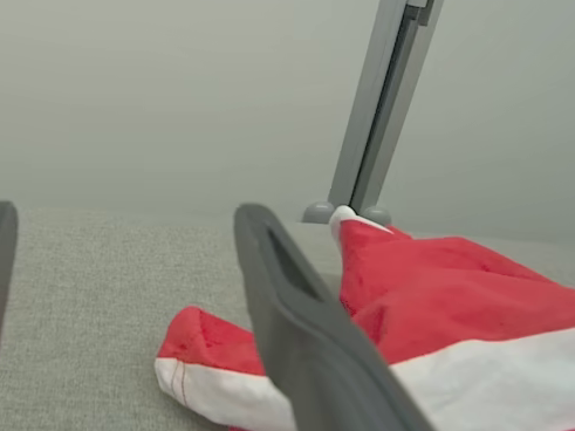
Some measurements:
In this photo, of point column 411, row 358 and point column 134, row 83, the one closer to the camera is point column 411, row 358.
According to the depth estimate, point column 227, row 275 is 13.6in from the camera.
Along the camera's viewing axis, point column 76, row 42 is 23.3in out.
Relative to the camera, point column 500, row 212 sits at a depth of 32.0in.
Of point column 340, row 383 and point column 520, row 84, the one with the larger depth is point column 520, row 84.
